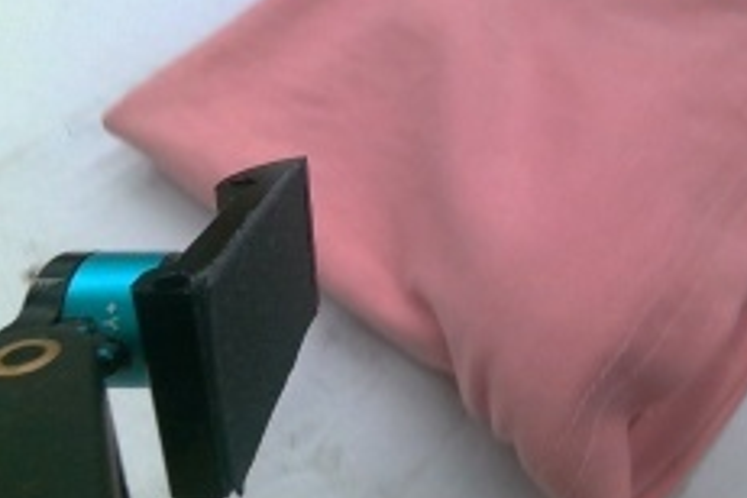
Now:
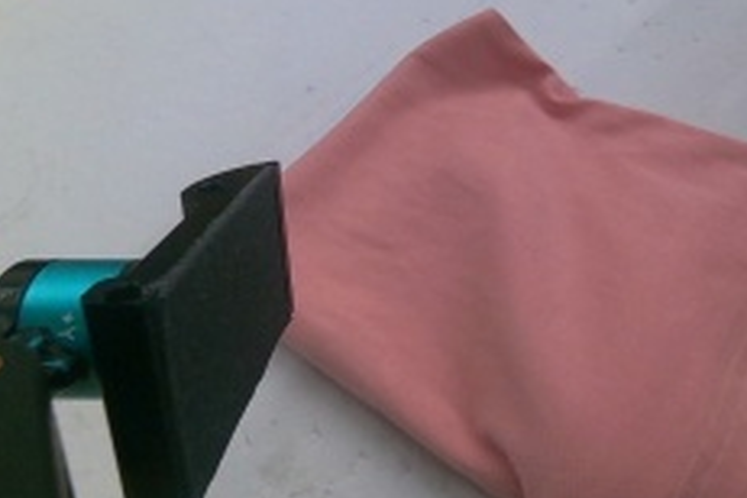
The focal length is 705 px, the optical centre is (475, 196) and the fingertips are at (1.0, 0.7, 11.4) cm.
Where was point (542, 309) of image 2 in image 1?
[488, 156]
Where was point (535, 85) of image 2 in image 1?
out of view
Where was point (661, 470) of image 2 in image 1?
[609, 316]
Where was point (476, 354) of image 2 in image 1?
[414, 210]
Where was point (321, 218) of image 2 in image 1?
[258, 78]
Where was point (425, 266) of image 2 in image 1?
[364, 122]
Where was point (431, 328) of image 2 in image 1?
[368, 187]
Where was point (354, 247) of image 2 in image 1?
[290, 106]
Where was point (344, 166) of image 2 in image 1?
[287, 25]
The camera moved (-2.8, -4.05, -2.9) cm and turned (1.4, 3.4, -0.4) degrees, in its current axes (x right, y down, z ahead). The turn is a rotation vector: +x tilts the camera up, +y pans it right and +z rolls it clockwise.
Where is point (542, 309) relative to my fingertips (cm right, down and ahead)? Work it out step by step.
Same point in image 1: (488, 156)
Lens distortion: small
Without the rotation = (488, 156) rotated by (-1.4, -3.4, 0.4) degrees = (446, 173)
Parallax in y = 173 - 309 = -136 px
Pixels from centre = 173 - 196 = -23 px
Depth = (focal length * move down - pixels from centre * move ahead) / parallax = (705 * (-4.05) - (-23) * (-2.9)) / (-136) = (-2855.25 - 66.7) / (-136) = -2921.95 / (-136) = 21.5 cm
Right of the camera = (x - centre x) * depth / focal length = (542 - 475) * 21.5 / 705 = 2.0 cm
Down from the camera = (y - centre y) * depth / focal length = (309 - 196) * 21.5 / 705 = 3.4 cm
From the fingertips = (right, down, depth) - fingertips = (2.0, 3.4, 21.5) - (1.0, 0.7, 11.4) = (1.0, 2.7, 10.1) cm
Between the fingers? no
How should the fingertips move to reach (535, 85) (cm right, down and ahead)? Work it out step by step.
Same point in image 1: out of view, so can't triangulate
Depth ≈ 29.1 cm
Right of the camera = (x - centre x) * depth / focal length = (535 - 475) * 29.1 / 705 = 2.5 cm
Down from the camera = (y - centre y) * depth / focal length = (85 - 196) * 29.1 / 705 = -4.6 cm
From the fingertips = (right, down, depth) - fingertips = (2.5, -4.6, 29.1) - (1.0, 0.7, 11.4) = (1.5, -5.3, 17.7) cm
Between the fingers? no
